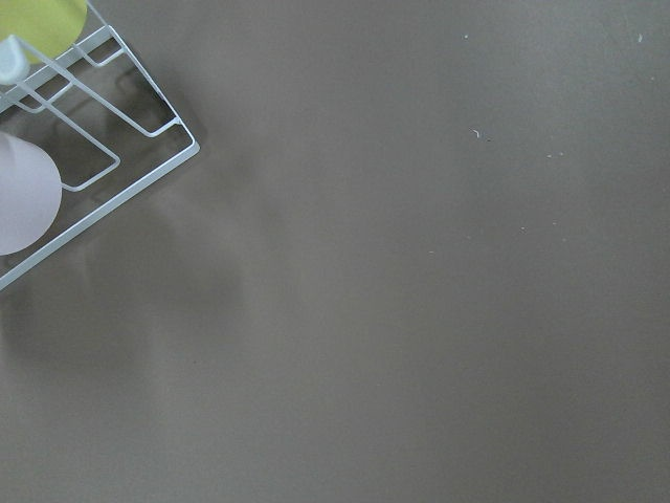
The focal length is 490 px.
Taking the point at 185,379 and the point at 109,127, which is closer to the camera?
the point at 185,379

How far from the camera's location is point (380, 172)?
0.389m

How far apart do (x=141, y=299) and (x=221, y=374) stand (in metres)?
0.086

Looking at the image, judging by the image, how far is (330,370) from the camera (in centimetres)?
36.8

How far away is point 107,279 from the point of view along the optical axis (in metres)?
0.381

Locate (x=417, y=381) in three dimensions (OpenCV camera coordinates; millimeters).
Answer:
(61, 96, 365)

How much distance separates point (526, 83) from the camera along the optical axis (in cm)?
39.7

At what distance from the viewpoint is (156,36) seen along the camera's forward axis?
40.8 centimetres

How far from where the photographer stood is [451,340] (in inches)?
14.53

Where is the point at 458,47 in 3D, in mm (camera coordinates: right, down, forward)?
(101, -171, 403)

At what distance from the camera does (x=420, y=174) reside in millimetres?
388

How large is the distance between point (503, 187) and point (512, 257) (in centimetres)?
5.6

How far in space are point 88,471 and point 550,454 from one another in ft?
1.120

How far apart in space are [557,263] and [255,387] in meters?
0.249

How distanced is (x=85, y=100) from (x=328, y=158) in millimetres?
207

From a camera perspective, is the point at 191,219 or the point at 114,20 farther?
the point at 114,20

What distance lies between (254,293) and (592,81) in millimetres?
322

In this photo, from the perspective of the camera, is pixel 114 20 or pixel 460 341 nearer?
pixel 460 341

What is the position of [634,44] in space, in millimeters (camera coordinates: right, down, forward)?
(248, -174, 401)

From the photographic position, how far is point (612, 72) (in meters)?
0.397

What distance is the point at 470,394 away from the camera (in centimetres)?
36.3
